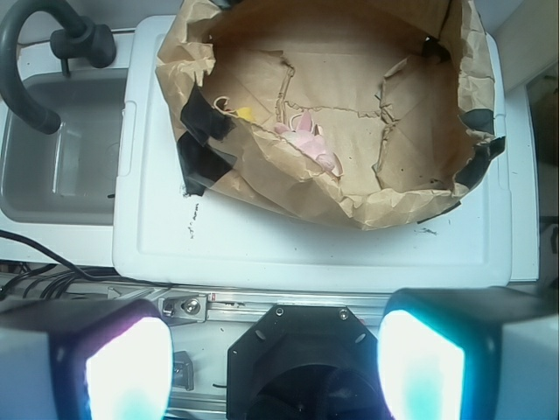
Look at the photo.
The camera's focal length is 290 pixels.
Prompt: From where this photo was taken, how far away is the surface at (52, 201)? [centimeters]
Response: 31.0 cm

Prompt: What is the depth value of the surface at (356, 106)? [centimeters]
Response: 29.7 cm

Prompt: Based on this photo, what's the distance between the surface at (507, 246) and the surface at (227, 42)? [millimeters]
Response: 364 mm

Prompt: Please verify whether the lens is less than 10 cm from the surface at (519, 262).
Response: no

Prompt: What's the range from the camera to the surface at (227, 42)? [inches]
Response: 11.8 in

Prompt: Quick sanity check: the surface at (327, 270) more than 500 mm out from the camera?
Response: no

